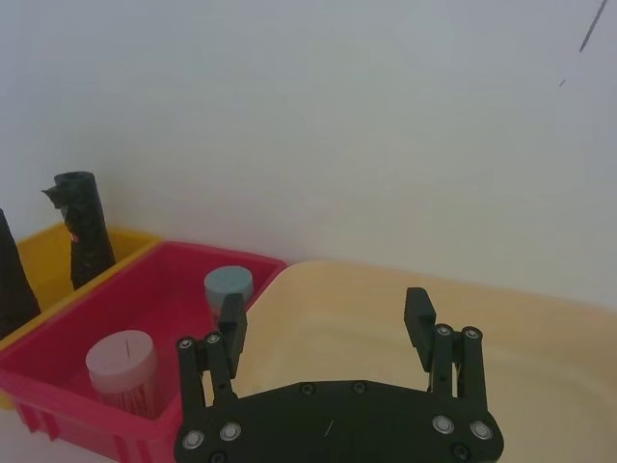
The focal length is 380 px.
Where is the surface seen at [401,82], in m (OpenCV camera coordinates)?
(0.083, -0.137, 0.346)

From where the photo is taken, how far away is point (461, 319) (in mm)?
407

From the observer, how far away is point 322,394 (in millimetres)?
114

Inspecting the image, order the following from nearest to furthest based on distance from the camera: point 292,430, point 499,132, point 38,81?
point 292,430 → point 499,132 → point 38,81

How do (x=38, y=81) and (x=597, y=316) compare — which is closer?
(x=597, y=316)

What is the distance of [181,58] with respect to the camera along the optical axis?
408 millimetres

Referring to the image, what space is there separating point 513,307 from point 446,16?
0.922 feet

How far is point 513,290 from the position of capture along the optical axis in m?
0.381

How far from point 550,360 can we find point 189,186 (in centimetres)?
44.9

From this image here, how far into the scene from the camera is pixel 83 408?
26.7cm

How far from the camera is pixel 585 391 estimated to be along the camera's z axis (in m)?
0.360

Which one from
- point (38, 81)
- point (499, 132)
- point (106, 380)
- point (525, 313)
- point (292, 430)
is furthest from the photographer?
point (38, 81)

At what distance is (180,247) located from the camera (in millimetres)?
481

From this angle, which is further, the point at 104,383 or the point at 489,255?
the point at 489,255

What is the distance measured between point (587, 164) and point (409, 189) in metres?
0.151

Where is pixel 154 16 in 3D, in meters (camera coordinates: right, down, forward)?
(-0.165, -0.227, 0.397)

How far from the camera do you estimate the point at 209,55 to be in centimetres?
39.6

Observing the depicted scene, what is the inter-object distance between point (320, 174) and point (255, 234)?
0.121 metres

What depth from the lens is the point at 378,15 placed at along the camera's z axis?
329 millimetres

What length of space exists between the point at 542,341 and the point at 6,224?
21.25 inches

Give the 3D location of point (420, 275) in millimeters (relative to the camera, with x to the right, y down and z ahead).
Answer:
(119, 47, 409)

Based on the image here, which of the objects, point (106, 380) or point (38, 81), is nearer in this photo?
point (106, 380)

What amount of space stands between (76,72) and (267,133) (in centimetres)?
25.7
